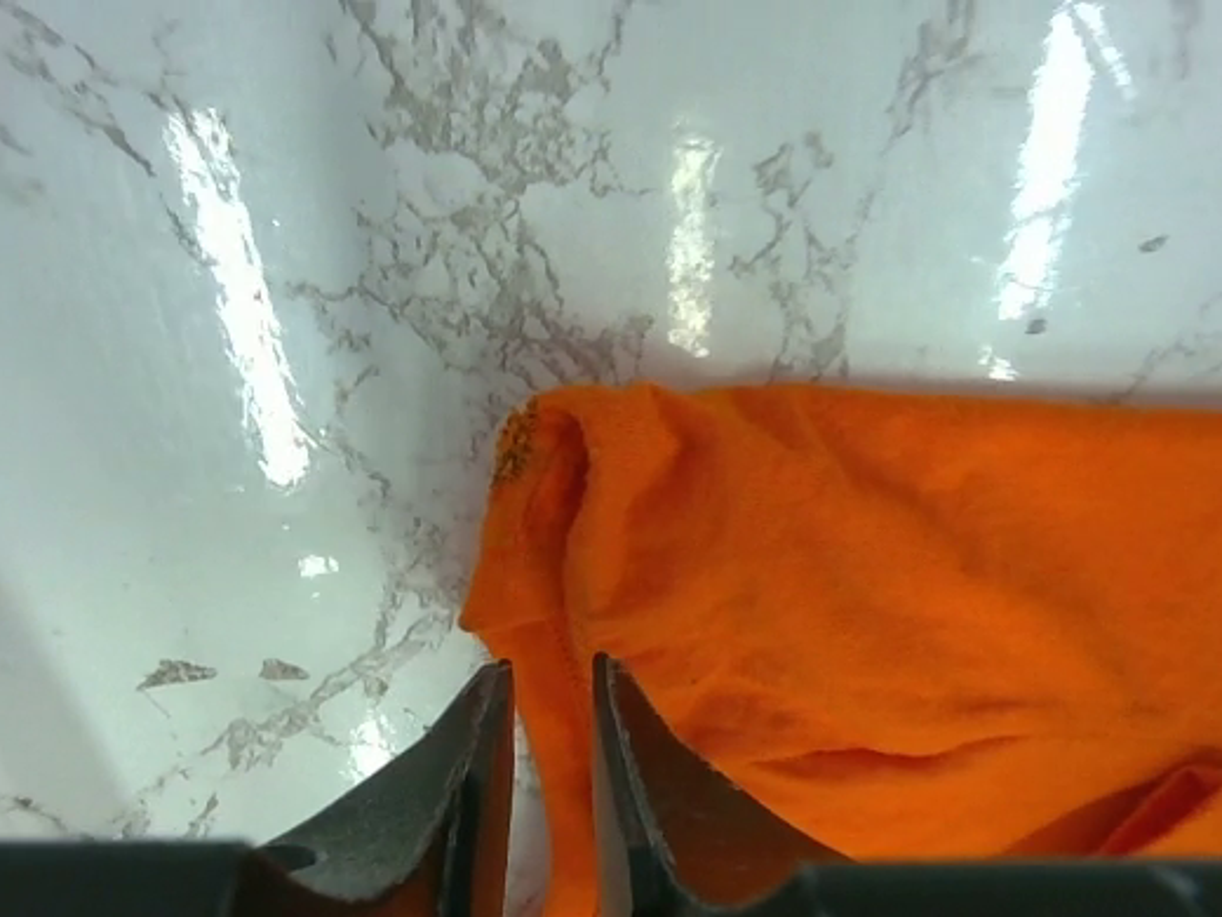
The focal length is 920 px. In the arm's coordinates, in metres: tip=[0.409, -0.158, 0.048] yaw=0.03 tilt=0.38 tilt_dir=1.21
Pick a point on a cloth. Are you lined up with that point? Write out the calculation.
Cloth: at (964, 628)
Spot straight below the gripper: (530, 603)
Gap right in the image ≈ 0.084 m
Gap up in the image ≈ -0.010 m
Image right, in the arm's axes = (cos(yaw), sin(yaw)) = (cos(0.03), sin(0.03)) = (1.000, 0.030)
Image up, in the arm's axes = (-sin(yaw), cos(yaw)) = (-0.030, 1.000)
Move = gap right × image right + gap up × image up = 0.084 × (1.000, 0.030) + (-0.010) × (-0.030, 1.000) = (0.084, -0.007) m
New position = tip + move = (0.409, -0.158) + (0.084, -0.007) = (0.493, -0.165) m
Length of the move = √(0.084² + (-0.007)²) = 0.084 m
Lined up (within 0.02 m)? 0.084 ≥ 0.02, so no
